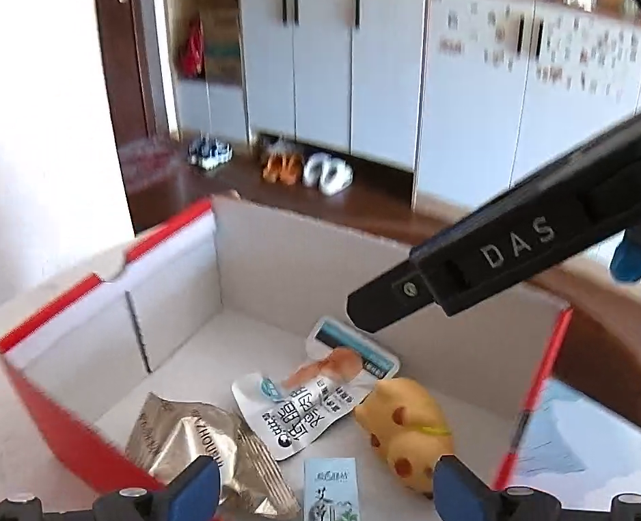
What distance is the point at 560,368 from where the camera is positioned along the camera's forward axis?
38.7 centimetres

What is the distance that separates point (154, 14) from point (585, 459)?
9.878ft

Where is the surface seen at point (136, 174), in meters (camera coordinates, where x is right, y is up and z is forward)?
(-0.990, 0.489, 2.640)

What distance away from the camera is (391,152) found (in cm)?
216.9

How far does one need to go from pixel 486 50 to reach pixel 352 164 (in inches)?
37.29

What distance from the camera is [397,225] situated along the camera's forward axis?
211.3 cm

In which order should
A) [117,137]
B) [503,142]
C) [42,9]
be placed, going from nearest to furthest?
[42,9] < [503,142] < [117,137]

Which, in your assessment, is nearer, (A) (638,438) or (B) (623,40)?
(A) (638,438)

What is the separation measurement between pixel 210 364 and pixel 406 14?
5.964 feet

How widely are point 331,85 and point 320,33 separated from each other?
0.243 m

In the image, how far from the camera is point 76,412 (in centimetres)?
31.9

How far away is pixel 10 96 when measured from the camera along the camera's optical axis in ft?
3.157

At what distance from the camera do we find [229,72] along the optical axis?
100.79 inches

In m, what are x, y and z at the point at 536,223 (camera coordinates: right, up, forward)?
(0.054, 0.010, 0.120)

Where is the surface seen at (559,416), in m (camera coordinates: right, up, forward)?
(0.179, -0.111, 0.340)

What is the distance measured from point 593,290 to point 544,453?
1677 millimetres

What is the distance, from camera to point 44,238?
3.799ft

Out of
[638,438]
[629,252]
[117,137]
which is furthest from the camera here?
[117,137]

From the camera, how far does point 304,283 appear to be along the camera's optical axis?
15.29 inches

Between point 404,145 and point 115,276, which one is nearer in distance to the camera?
point 115,276

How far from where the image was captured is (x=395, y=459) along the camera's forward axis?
0.935 ft

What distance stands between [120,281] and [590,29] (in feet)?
5.590

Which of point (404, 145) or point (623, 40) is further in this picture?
point (404, 145)
